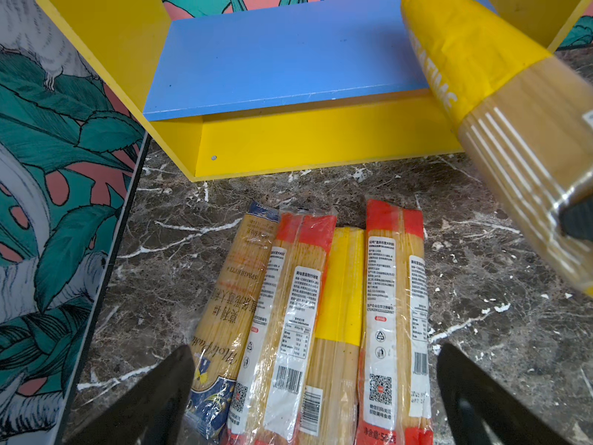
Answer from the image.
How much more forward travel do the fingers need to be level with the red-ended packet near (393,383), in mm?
Around 94 millimeters to go.

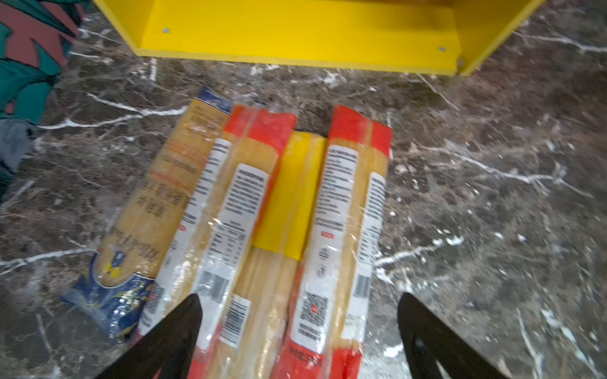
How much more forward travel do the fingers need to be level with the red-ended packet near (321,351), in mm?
Around 41 millimeters to go.

